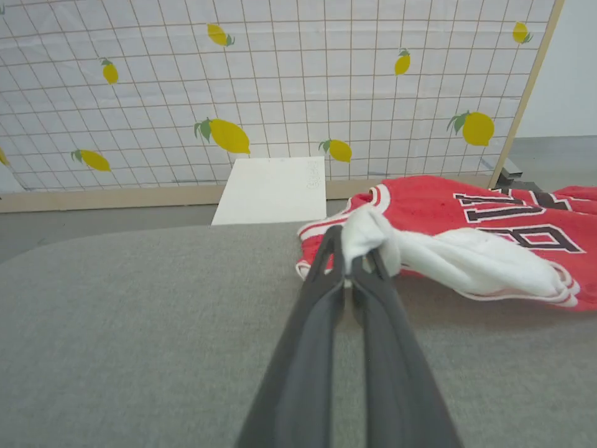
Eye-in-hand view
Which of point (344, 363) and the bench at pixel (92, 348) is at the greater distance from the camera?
bench at pixel (92, 348)
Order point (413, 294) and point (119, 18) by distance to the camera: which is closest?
point (413, 294)
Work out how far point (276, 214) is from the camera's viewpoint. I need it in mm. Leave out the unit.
610
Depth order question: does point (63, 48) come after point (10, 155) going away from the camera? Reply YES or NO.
NO
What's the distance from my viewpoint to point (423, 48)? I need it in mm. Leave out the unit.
567
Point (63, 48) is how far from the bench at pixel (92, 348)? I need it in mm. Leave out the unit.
665
